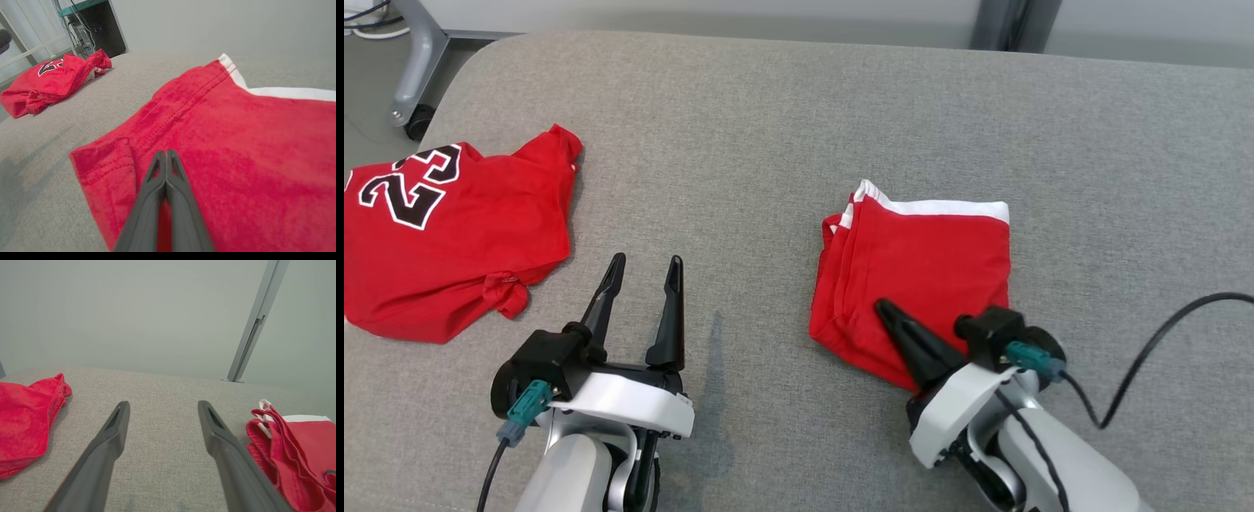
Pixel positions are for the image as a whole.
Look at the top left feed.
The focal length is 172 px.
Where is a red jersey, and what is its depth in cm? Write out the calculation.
Pixel: (44, 84)
Edge pixels: (4, 107), (104, 53)
Size in pixels = √((104 - 4)² + (107 - 53)²) = 114 px
True size ≈ 23.1 cm
Depth = focal length · true size / size in pixels = 172 · 23.1 / 114 = 34.9 cm
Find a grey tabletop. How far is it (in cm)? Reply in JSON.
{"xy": [26, 158], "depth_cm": 22.1}
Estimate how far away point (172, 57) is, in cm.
35.1
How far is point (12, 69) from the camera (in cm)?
163.7
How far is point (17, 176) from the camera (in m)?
0.202
